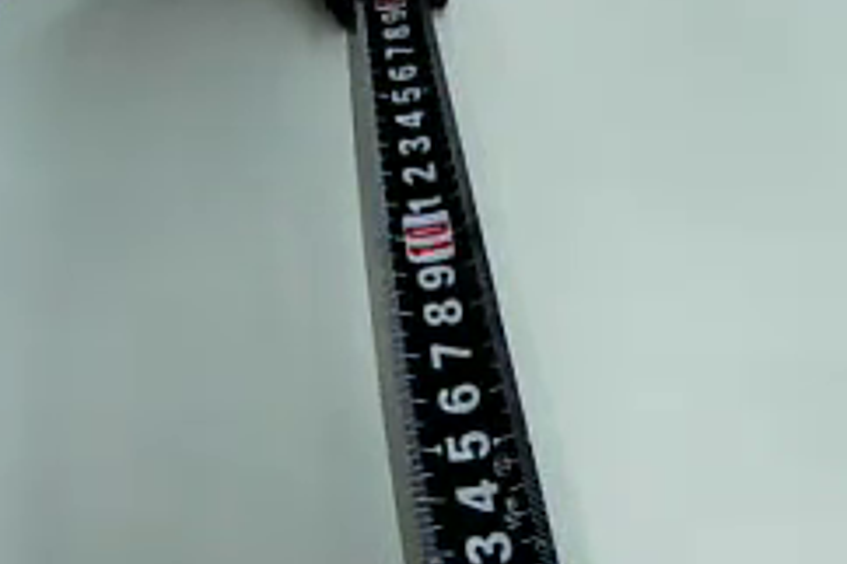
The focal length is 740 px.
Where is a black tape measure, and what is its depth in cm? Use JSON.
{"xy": [484, 541], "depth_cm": 12.2}
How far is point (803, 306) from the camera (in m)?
0.163
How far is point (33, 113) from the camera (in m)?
0.215
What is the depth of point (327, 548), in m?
0.138
